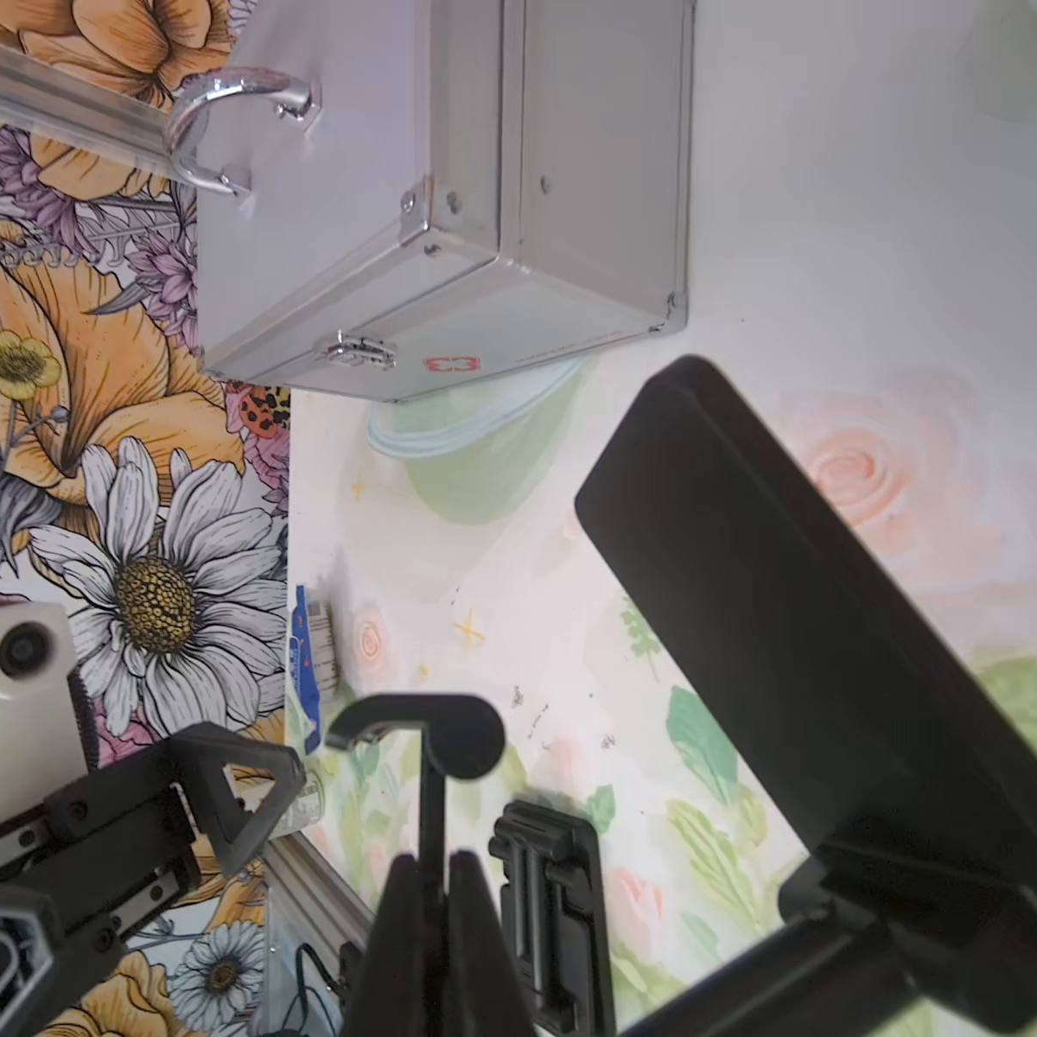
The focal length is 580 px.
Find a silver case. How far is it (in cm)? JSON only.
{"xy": [508, 113], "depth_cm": 20.6}
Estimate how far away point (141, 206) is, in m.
0.588
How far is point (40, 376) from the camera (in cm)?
55.1
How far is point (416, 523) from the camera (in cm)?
46.5
